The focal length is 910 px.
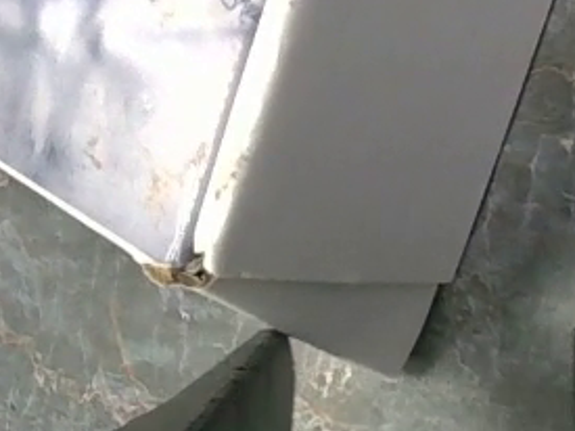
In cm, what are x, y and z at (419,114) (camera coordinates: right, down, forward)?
(2.1, -1.6, 13.9)

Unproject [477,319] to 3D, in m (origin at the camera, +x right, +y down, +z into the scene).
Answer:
(0.035, 0.019, 0.163)

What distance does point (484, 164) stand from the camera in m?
0.156

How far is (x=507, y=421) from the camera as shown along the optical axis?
15.7cm

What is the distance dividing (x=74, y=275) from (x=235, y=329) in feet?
0.212

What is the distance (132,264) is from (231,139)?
12.3 centimetres

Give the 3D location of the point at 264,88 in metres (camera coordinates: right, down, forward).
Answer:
(-0.002, -0.016, 0.118)

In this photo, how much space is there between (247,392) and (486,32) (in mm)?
69

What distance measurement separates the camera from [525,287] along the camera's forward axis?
6.17 inches

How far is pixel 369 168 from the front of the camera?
0.135 m

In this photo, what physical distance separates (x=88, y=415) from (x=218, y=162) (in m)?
0.143

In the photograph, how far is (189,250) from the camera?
0.124 m

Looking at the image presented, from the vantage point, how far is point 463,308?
0.166 metres

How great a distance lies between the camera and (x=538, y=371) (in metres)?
0.154

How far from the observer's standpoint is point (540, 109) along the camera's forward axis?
15.8 centimetres

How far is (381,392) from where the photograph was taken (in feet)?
0.584
